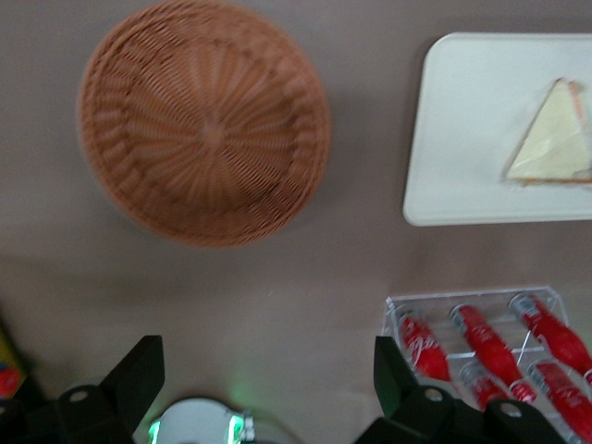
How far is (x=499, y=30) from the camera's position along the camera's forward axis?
453 mm

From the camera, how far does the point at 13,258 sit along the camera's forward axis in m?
0.540

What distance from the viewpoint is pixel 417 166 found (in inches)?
20.61

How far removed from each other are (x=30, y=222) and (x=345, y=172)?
1.515 ft

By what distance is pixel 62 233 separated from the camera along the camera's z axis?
529 millimetres

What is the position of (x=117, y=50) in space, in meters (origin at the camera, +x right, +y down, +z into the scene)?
(-0.196, -0.190, 0.384)

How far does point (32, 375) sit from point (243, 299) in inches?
16.42

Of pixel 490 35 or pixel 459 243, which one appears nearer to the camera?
pixel 490 35

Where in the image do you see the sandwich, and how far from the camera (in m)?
[556, 148], 0.530 m

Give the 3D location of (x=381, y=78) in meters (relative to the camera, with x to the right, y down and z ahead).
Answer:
(0.108, -0.194, 0.467)

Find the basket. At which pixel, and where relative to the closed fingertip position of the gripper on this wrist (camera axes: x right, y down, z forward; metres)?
(204,121), offset (-0.108, -0.188, 0.297)

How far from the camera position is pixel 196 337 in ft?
2.104

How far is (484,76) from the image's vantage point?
1.557ft

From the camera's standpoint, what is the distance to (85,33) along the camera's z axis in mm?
418

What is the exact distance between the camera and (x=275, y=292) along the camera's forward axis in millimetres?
611

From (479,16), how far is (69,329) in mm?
774

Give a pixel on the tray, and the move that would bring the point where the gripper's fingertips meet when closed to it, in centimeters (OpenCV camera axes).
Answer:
[462, 138], offset (24.7, -17.9, 34.7)

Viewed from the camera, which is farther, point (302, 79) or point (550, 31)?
point (550, 31)

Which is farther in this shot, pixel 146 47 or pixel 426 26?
pixel 426 26

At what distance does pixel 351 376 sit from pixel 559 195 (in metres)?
0.491
